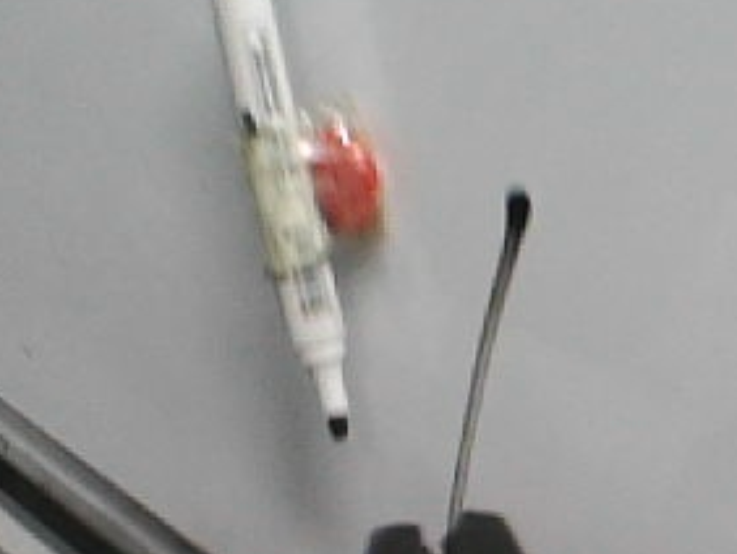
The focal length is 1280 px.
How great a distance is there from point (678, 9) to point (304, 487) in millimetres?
178

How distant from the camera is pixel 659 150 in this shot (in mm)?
269

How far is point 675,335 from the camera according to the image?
27.5 cm

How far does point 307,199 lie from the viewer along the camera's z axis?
31.6 centimetres

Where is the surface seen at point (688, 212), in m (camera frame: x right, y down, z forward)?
(0.068, -0.014, 0.267)

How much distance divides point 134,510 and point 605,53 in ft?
0.769

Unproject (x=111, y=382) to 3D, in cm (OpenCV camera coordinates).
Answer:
(-8.3, 3.4, 42.0)

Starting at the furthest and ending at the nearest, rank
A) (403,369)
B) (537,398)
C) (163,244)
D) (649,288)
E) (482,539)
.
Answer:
(163,244) > (403,369) > (537,398) > (649,288) > (482,539)

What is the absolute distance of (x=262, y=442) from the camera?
0.377 meters

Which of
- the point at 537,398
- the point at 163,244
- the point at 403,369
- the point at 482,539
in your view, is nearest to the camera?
the point at 482,539

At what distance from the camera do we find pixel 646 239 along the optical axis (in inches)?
10.84

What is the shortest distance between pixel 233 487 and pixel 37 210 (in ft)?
0.378

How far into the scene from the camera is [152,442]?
0.412 metres

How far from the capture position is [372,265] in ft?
1.095

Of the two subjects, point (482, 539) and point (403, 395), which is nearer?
point (482, 539)

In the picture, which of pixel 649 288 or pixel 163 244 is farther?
pixel 163 244

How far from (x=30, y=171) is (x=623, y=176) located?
0.735 feet

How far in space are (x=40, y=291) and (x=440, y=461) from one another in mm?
172

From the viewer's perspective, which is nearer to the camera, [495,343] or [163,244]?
[495,343]

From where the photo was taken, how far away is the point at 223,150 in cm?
36.3

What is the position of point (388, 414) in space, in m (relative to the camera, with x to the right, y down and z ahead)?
(0.005, 0.036, 0.340)

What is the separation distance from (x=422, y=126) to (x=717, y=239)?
0.270ft

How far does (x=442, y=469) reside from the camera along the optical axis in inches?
13.01
